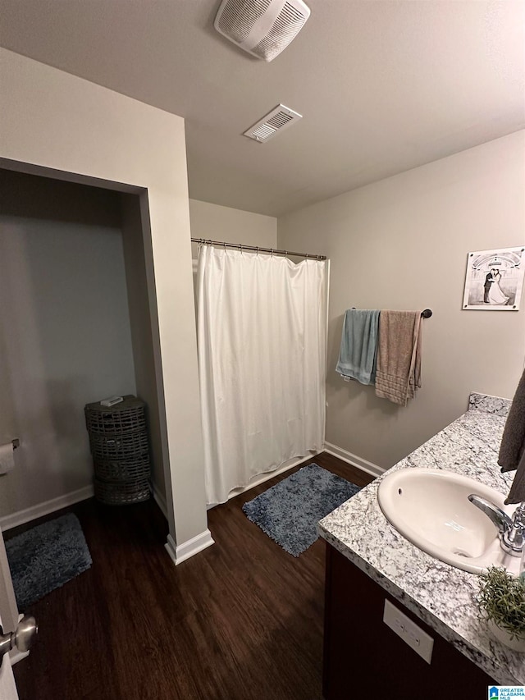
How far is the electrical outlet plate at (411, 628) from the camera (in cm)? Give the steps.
Edge pixels: (383, 609), (432, 653)
Physical size ≈ 16.1 cm
Size in the image = √((432 - 383)² + (653 - 609)²) = 66 px
Focal length ≈ 270 px
Distance from the camera = focal length × physical size / size in the image = 270 × 16.1 / 66 = 65.9 cm
